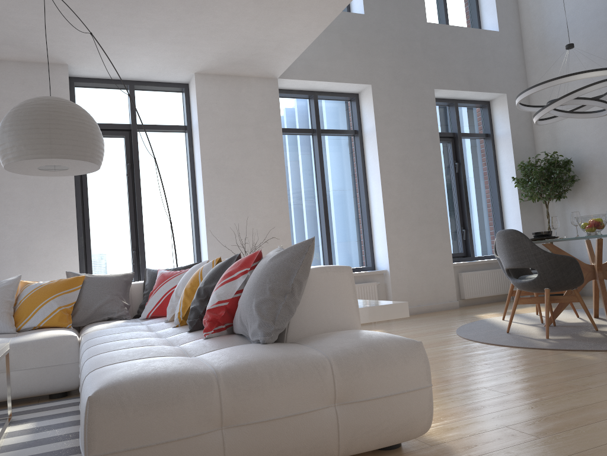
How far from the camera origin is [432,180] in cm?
706

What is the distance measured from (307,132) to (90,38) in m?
2.88

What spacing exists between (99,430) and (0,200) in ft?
14.0

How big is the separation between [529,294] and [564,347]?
1674mm

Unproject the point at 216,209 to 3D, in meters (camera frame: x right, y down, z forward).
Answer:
(-0.97, -0.21, 5.85)

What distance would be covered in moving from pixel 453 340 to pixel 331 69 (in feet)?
12.3

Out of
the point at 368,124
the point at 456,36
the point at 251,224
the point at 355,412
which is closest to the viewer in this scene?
the point at 355,412

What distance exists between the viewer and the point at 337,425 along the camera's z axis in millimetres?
1854

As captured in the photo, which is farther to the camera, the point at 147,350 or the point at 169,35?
the point at 169,35

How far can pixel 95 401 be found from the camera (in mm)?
1567

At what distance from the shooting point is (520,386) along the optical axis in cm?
279

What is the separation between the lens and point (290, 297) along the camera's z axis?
220 cm

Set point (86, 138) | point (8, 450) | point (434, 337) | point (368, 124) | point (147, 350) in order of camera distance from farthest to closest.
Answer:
point (368, 124) → point (434, 337) → point (86, 138) → point (8, 450) → point (147, 350)

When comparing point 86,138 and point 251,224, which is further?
point 251,224

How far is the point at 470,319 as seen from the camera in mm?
5732

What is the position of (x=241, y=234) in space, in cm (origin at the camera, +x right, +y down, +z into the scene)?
(-70, 7, 594)

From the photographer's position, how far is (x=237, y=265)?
8.49 feet

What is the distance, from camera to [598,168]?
6940 millimetres

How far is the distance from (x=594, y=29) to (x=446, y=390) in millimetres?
6151

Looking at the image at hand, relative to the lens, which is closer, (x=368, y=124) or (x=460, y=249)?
(x=368, y=124)

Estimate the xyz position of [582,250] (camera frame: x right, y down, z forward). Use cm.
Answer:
(383, 31, 721)

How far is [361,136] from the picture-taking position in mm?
7087

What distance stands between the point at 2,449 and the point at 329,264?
15.2 feet
